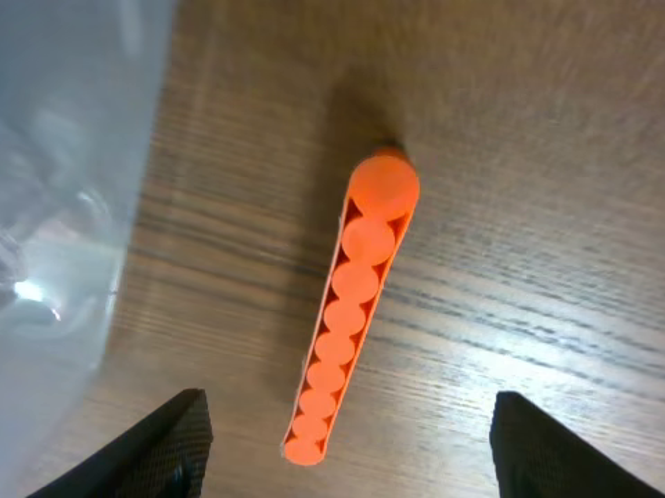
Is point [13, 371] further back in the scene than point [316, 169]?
Yes.
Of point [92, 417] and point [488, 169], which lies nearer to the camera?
Point [488, 169] is nearer.
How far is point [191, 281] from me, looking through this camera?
I'd estimate 166 millimetres.
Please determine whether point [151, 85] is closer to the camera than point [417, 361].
Yes.
